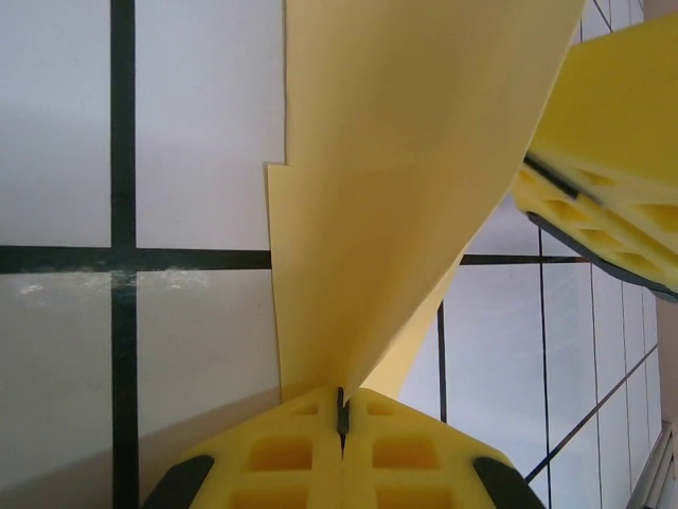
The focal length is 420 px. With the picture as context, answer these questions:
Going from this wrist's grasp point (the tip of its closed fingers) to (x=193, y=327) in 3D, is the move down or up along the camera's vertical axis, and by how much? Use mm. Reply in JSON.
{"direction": "up", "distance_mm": 21}

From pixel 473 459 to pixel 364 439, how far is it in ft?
0.06

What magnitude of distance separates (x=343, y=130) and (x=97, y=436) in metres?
0.07

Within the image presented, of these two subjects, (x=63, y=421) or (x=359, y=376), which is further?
(x=359, y=376)

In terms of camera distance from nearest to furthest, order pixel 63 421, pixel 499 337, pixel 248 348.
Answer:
1. pixel 63 421
2. pixel 248 348
3. pixel 499 337

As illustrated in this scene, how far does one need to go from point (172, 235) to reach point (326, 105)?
4.4 centimetres

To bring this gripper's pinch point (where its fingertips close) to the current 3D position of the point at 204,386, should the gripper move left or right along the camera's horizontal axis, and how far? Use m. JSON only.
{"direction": "left", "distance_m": 0.026}

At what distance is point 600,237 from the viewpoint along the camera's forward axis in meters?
0.10

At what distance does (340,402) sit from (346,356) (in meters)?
0.01

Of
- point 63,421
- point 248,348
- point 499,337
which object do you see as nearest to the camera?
point 63,421

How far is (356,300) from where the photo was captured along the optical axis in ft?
0.31

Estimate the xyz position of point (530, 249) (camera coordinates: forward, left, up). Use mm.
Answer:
(201, -93, 4)

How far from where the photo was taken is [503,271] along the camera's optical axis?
0.586 feet

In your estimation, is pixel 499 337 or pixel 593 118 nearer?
pixel 593 118

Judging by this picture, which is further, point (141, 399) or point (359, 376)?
point (359, 376)

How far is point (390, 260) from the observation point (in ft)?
0.31

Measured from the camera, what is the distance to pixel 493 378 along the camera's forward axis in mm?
167

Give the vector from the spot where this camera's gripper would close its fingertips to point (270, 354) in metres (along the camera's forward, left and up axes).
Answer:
(-0.004, 0.016, 0.013)

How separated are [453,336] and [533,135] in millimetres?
89

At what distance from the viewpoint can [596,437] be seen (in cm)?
27.8

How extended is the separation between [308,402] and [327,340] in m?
0.01

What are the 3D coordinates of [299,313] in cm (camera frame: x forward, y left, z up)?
(9.2, 0.8, -1.2)

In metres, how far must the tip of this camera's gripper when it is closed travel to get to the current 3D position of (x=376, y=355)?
0.01

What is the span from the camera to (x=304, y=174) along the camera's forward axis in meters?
0.09

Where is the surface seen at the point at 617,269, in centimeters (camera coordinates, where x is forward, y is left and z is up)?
(10.8, -7.3, -0.3)

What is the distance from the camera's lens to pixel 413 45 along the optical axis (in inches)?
3.55

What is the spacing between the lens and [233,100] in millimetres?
85
